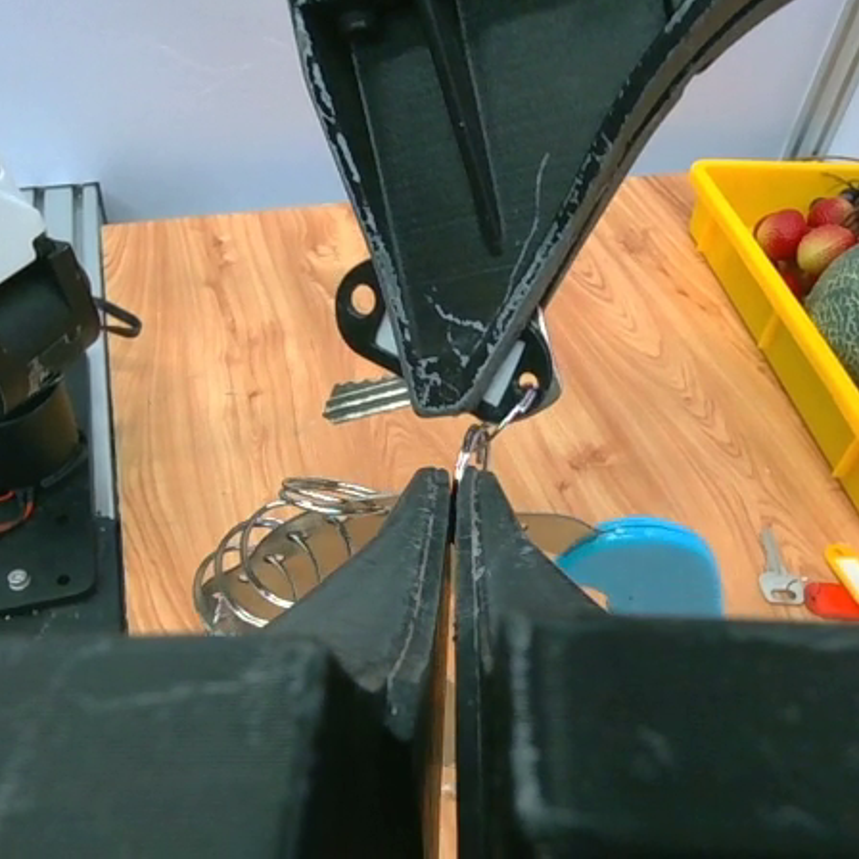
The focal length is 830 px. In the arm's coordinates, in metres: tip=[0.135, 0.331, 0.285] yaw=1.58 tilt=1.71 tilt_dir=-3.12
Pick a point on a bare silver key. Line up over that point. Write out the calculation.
Bare silver key: at (367, 397)
Spot straight below the gripper: below the image
Offset right in the image ≈ -0.011 m
Offset up in the image ≈ 0.030 m
Image right, in the arm's axes = (cos(yaw), sin(yaw)) = (cos(1.58), sin(1.58)) = (-0.009, 1.000)
Image up, in the arm's axes = (-sin(yaw), cos(yaw)) = (-1.000, -0.009)
Move = offset right × image right + offset up × image up = -0.011 × (-0.009, 1.000) + 0.030 × (-1.000, -0.009) = (-0.030, -0.011) m
Goal = tip + move = (0.135, 0.331) + (-0.030, -0.011) = (0.105, 0.320) m
Length of the move = √((-0.030)² + (-0.011)²) = 0.032 m
Lined up to begin with (within 0.02 m)? 0.032 ≥ 0.02, so no
